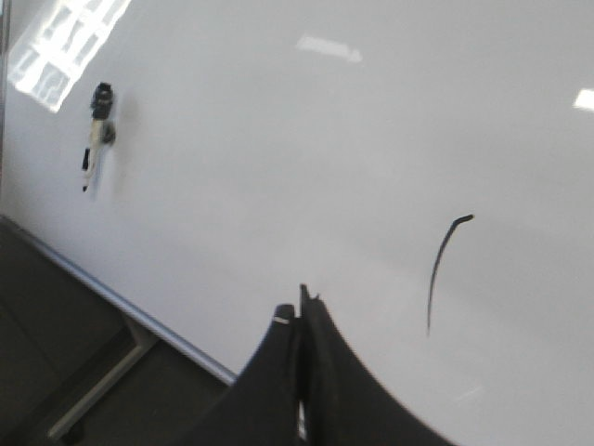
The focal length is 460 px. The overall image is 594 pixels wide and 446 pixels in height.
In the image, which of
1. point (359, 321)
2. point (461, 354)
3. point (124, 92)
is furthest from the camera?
point (124, 92)

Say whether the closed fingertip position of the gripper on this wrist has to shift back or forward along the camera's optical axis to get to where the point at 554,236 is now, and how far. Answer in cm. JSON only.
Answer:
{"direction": "forward", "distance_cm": 21.0}

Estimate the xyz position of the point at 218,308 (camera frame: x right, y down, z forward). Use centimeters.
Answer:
(-8.6, 10.9, 51.9)

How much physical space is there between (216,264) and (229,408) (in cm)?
44.9

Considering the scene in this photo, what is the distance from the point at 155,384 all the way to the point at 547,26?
124.3 cm

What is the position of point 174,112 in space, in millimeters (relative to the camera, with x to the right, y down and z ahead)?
(-135, -112, 518)

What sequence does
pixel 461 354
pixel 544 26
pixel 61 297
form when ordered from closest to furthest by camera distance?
pixel 544 26, pixel 461 354, pixel 61 297

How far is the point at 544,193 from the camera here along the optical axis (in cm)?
32.7

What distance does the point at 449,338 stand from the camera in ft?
1.238

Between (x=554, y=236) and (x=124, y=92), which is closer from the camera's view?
(x=554, y=236)

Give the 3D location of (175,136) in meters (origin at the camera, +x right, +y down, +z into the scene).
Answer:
(-0.135, -0.087, 0.522)

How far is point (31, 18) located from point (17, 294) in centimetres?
57.8

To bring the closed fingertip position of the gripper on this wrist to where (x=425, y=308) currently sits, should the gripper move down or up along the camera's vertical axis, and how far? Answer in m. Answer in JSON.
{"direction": "down", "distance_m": 0.049}

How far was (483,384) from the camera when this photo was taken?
1.204 feet

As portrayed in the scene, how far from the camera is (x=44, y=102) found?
0.653 meters

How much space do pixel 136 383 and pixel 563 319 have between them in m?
1.188

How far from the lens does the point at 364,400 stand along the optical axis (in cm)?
7.1

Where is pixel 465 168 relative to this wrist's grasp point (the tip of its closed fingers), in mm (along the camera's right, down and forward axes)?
(129, -66, 238)

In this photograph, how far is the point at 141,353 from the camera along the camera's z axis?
1.277 meters

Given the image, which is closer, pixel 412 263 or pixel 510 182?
pixel 510 182

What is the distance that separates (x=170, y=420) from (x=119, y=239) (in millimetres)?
767

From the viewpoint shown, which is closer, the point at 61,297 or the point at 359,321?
the point at 359,321

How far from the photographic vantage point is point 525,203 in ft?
1.097

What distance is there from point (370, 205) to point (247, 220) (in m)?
0.142

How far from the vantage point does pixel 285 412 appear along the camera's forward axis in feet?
0.228

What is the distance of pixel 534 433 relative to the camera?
1.150 ft

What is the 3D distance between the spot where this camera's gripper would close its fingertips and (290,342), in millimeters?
26
